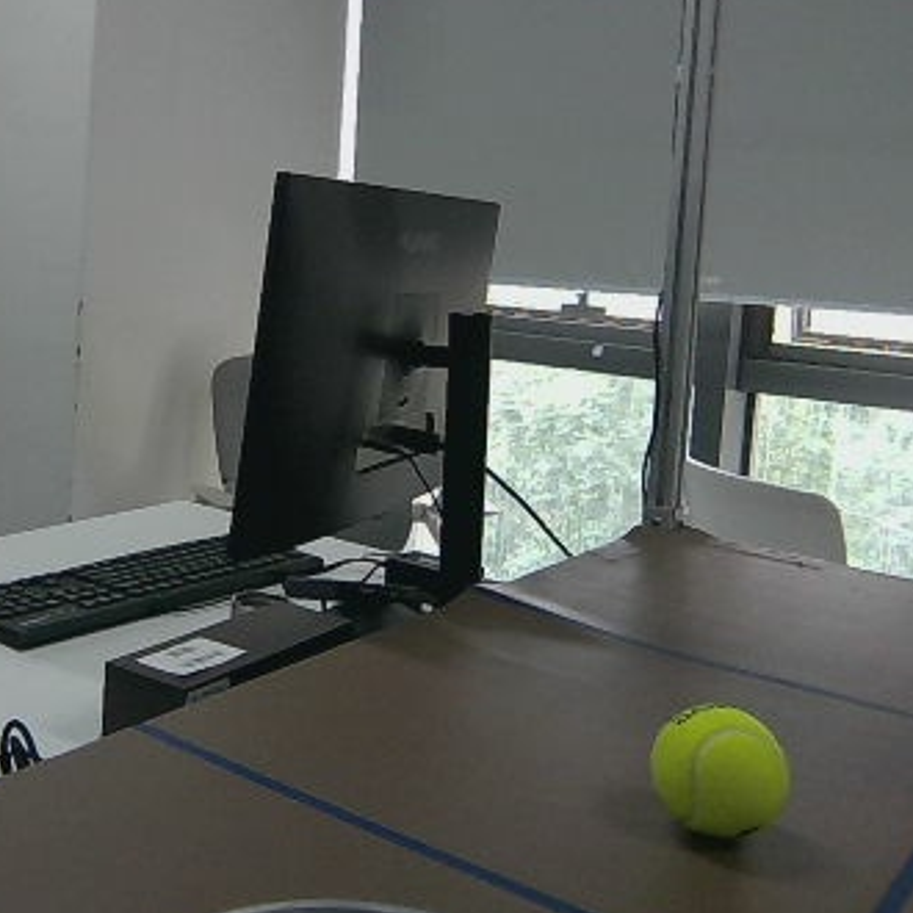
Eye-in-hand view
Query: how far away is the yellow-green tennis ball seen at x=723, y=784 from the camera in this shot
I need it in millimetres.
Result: 652 millimeters.
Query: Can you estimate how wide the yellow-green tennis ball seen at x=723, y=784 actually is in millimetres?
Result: 66 millimeters.
